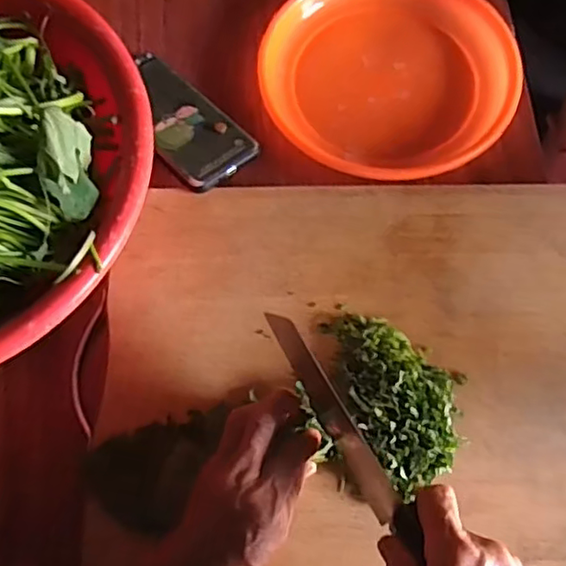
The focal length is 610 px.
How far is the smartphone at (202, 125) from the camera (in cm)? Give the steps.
Edges: (134, 57), (252, 160)
Physical size across the line of sight ≈ 13.5 cm
Size in the image = √((252 − 134)² + (160 − 57)²) = 157 px
Depth = focal length × physical size / size in the image = 610 × 13.5 / 157 = 52.5 cm
